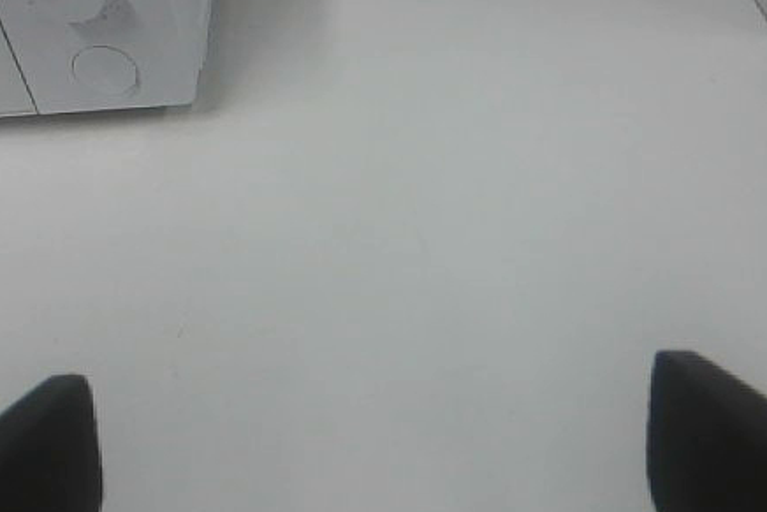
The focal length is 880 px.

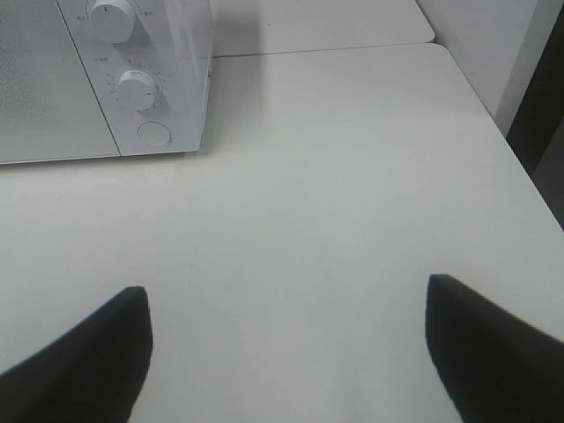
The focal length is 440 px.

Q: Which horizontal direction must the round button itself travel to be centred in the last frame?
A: right
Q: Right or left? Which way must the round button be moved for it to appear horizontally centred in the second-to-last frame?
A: right
